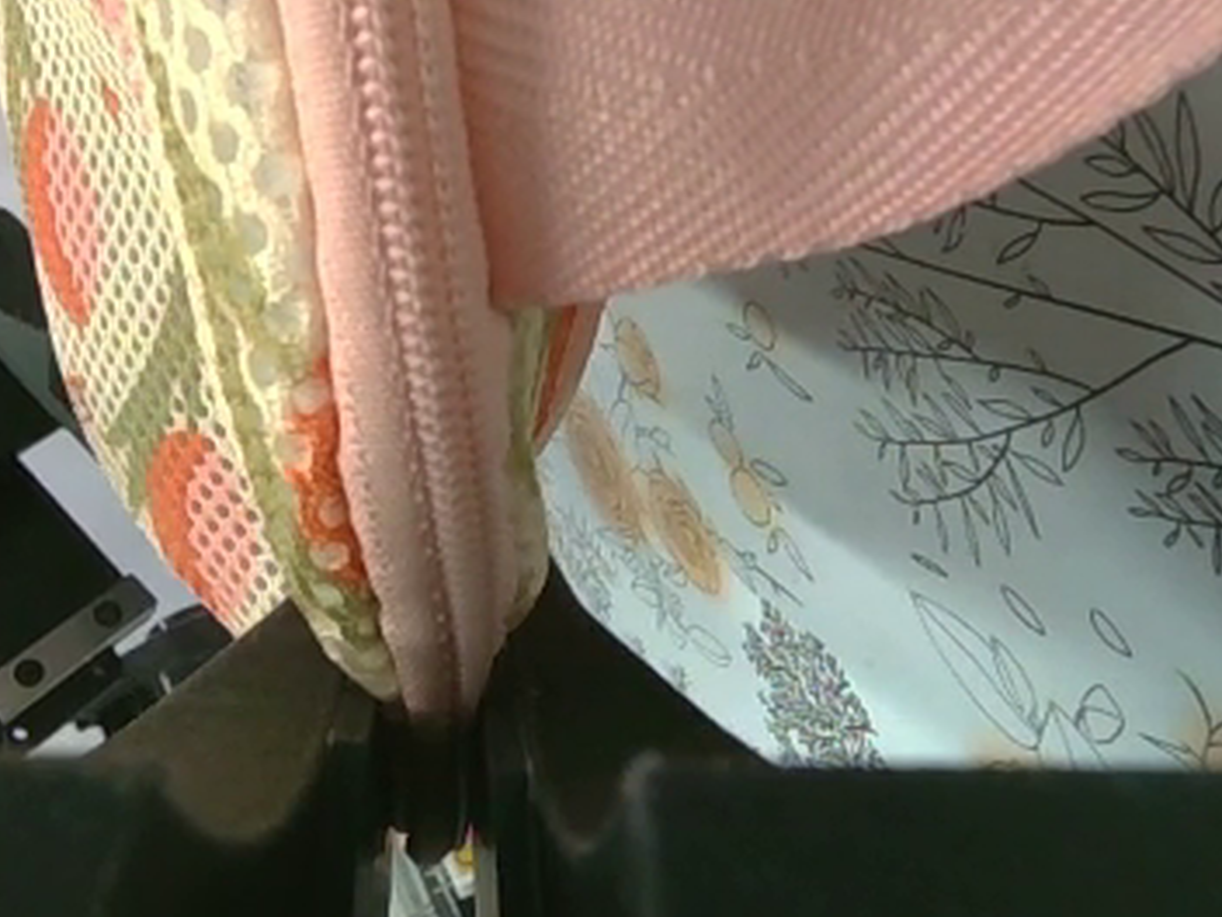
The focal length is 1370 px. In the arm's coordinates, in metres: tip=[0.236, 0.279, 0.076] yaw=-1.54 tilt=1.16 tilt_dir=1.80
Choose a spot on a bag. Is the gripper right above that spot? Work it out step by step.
Bag: pixel (362, 102)
Spot straight below the gripper: (922, 320)
Gap right in the picture ≈ 0.004 m
Gap up in the picture ≈ 0.077 m
Picture right, in the arm's axes = (cos(yaw), sin(yaw)) = (cos(-1.54), sin(-1.54)) = (0.031, -1.000)
Picture up, in the arm's axes = (-sin(yaw), cos(yaw)) = (1.000, 0.031)
Move = gap right × picture right + gap up × picture up = 0.004 × (0.031, -1.000) + 0.077 × (1.000, 0.031) = (0.077, -0.002) m
New position = tip + move = (0.236, 0.279) + (0.077, -0.002) = (0.313, 0.277) m
Length of the move = √(0.077² + (-0.002)²) = 0.077 m
Lined up (within 0.02 m)? 0.077 ≥ 0.02, so no
